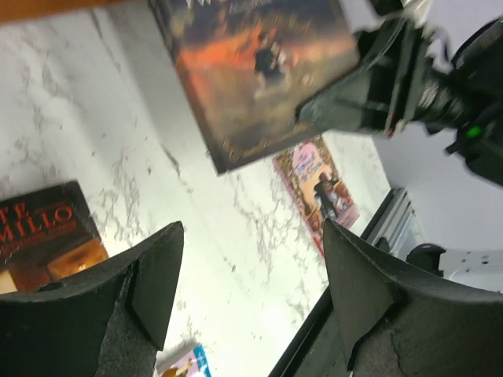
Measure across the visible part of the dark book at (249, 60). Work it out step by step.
Actual size ≈ 14.7 cm
Edge pixels: (184, 87), (345, 22)
Apparent size = √((345 - 184)² + (87 - 22)²) = 174 px
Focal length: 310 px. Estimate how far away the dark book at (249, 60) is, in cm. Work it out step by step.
Depth = focal length · actual size / apparent size = 310 · 14.7 / 174 = 26.2 cm
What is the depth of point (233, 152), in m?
0.245
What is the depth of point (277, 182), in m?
0.487
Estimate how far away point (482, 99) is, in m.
0.306
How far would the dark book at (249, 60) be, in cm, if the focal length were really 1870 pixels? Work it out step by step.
Depth = focal length · actual size / apparent size = 1870 · 14.7 / 174 = 158.0 cm
